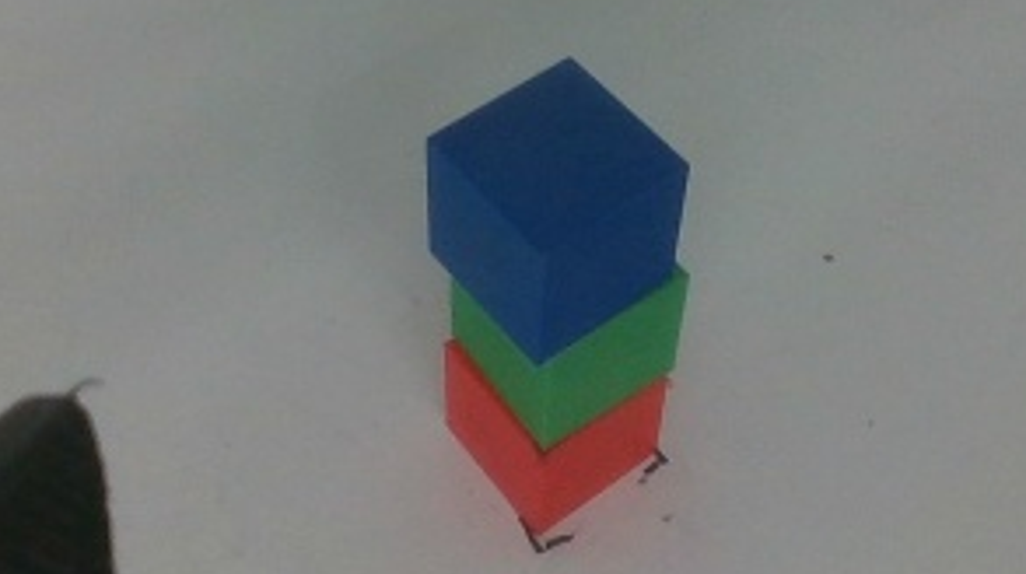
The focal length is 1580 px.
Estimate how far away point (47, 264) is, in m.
0.574
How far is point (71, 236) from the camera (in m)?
0.582
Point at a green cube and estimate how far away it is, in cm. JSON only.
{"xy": [558, 390], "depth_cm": 44.7}
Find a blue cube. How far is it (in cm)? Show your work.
Pixel: (558, 180)
Opposite edges: (473, 114), (640, 298)
Span in pixels = √((640 - 473)² + (298 - 114)²) = 248 px
Real span ≈ 6.9 cm
Distance from the camera = focal length · real span / span in pixels = 1580 · 6.9 / 248 = 44.0 cm
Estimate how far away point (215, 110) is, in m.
0.619
